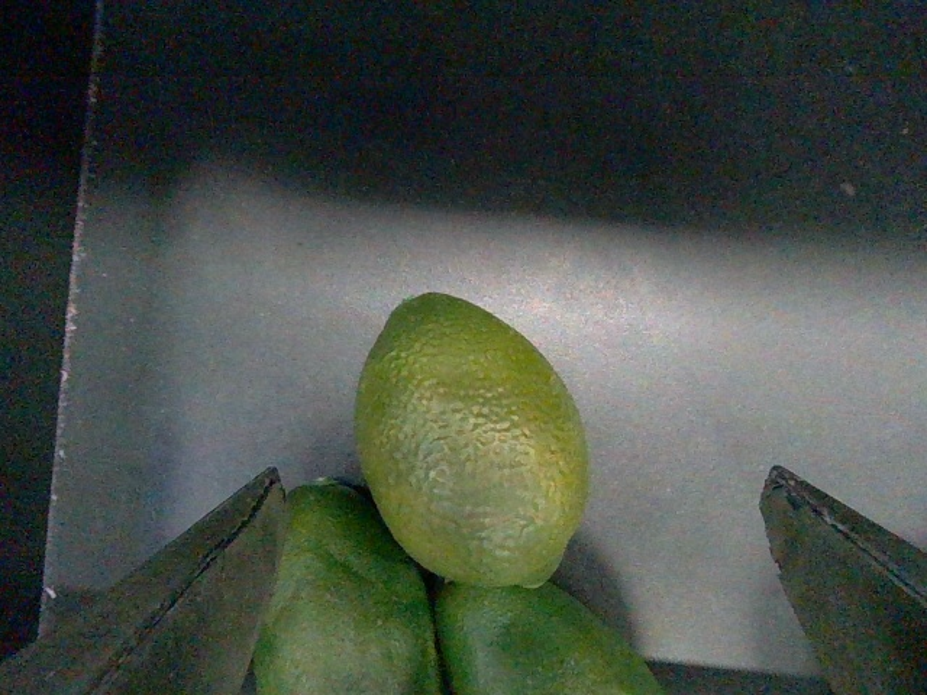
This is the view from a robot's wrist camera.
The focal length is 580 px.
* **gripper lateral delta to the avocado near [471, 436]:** 0.6 cm left
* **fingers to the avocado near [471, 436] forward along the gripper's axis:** 3.5 cm
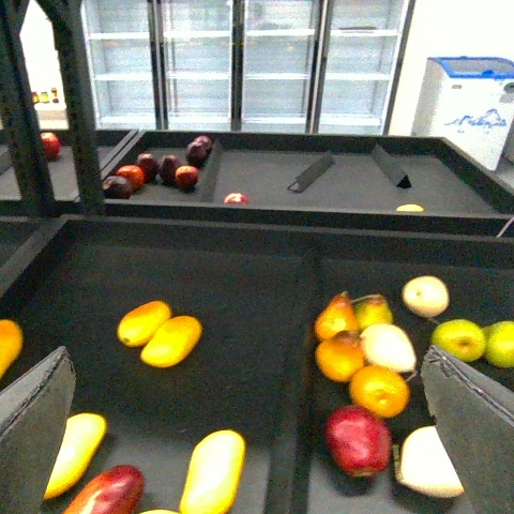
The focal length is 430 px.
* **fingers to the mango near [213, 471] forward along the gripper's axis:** 22.8 cm
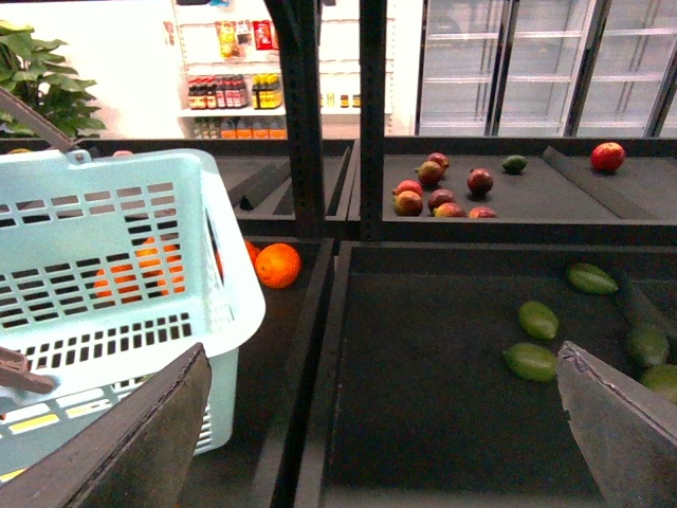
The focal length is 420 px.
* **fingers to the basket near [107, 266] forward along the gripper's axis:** 32.1 cm
